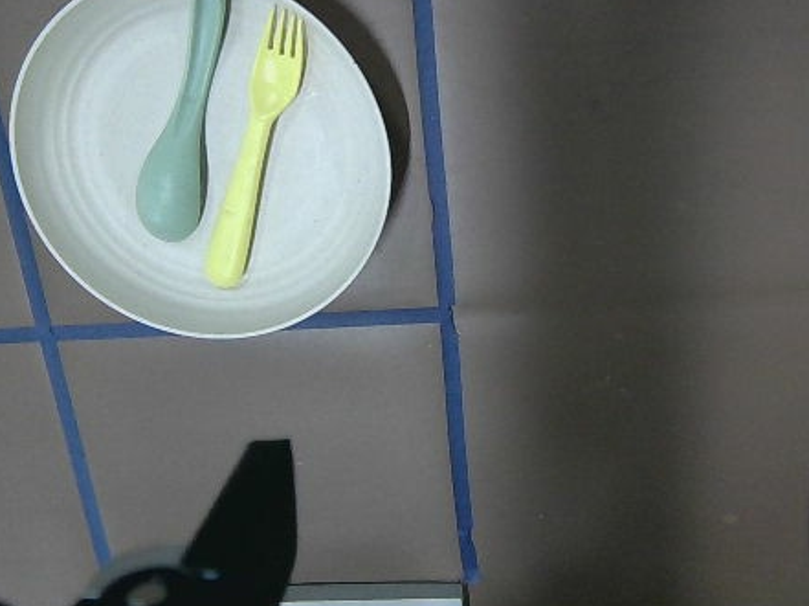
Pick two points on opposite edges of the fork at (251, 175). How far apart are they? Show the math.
Actual size ≈ 16.1 cm
Edge pixels: (223, 288), (292, 13)
Size in the image = √((292 - 223)² + (288 - 13)²) = 284 px
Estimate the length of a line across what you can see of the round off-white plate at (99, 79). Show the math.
Actual size ≈ 19.8 cm
Edge pixels: (39, 232), (359, 72)
Size in the image = √((359 - 39)² + (232 - 72)²) = 358 px
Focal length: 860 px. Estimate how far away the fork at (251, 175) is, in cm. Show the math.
Depth = focal length × actual size / size in the image = 860 × 16.1 / 284 = 48.8 cm
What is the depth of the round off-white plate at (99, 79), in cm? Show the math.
Depth = focal length × actual size / size in the image = 860 × 19.8 / 358 = 47.6 cm
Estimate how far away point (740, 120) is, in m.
0.454
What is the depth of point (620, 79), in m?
0.450
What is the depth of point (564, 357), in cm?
50.5
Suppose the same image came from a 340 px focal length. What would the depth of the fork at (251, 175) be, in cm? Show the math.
Depth = focal length × actual size / size in the image = 340 × 16.1 / 284 = 19.3 cm
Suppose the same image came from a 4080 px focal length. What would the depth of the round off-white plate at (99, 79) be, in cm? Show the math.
Depth = focal length × actual size / size in the image = 4080 × 19.8 / 358 = 225.7 cm
